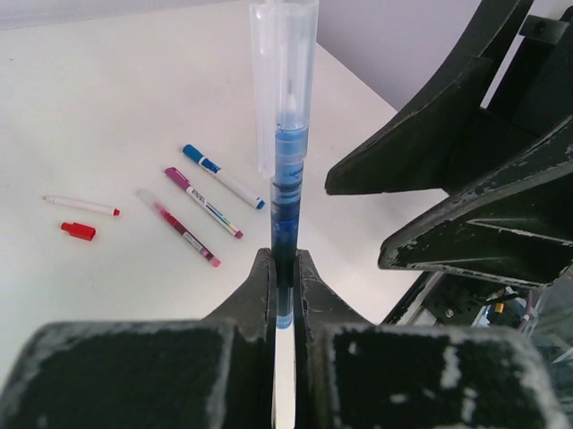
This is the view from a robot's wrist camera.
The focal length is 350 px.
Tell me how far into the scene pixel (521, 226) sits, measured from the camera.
136 millimetres.

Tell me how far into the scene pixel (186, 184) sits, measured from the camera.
473 millimetres.

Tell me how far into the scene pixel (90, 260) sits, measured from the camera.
388 millimetres.

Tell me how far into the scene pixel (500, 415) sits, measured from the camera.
30 millimetres.

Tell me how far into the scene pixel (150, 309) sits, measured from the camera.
379 millimetres.

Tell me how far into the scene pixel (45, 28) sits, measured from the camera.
564 millimetres.

